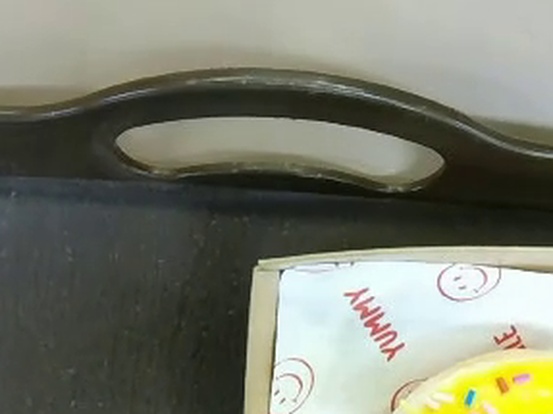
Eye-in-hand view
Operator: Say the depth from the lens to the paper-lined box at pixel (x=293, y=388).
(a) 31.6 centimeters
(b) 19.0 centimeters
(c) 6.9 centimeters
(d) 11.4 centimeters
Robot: (b)
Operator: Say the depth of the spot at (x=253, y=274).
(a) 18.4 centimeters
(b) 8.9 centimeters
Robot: (a)
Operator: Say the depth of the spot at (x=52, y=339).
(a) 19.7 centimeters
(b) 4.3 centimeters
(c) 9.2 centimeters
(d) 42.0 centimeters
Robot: (a)
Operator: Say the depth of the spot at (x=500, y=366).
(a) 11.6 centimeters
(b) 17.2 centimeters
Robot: (b)
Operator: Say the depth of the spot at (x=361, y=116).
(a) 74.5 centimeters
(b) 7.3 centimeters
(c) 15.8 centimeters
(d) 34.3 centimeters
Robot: (c)
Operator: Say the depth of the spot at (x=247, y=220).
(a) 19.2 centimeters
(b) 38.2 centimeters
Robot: (a)
